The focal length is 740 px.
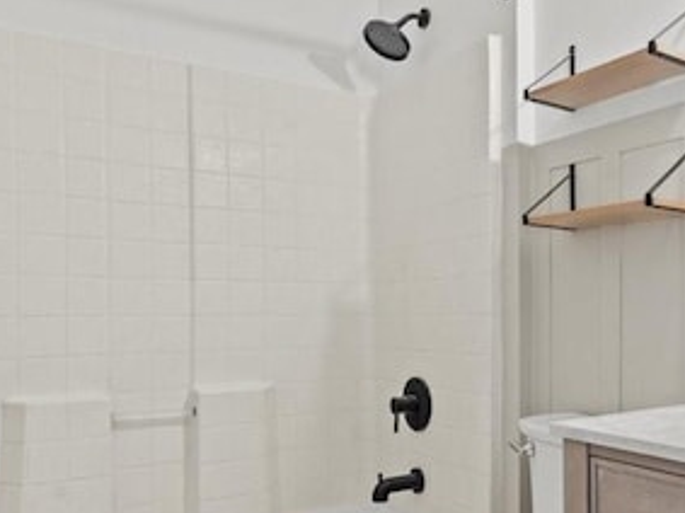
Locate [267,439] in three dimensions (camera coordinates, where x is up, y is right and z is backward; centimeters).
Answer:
(-60, -23, -248)

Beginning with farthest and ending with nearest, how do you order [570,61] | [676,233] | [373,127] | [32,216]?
1. [373,127]
2. [32,216]
3. [570,61]
4. [676,233]

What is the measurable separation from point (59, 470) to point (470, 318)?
1212mm

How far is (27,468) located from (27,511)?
0.38ft

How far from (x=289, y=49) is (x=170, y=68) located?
0.42 metres

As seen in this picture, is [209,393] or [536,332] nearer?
[536,332]

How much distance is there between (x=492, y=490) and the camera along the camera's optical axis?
2.00 meters

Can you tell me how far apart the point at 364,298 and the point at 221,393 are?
59 centimetres

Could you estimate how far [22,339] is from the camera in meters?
2.30

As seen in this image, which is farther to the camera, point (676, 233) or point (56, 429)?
point (56, 429)

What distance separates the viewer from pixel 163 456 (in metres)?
2.41

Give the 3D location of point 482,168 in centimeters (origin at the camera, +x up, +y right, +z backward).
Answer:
(25, 41, -211)

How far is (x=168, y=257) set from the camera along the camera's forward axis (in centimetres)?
248

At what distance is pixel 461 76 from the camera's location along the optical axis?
2250 millimetres

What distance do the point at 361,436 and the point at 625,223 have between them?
135 cm

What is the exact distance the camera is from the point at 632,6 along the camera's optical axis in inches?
69.2

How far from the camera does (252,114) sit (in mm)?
2629

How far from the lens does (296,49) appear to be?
2.76 metres

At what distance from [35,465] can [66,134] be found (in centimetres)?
94

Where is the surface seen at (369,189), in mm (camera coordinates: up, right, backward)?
(236, 113, -2753)

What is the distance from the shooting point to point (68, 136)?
7.89 ft

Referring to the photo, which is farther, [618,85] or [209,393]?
[209,393]

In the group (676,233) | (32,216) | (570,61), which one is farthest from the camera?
(32,216)
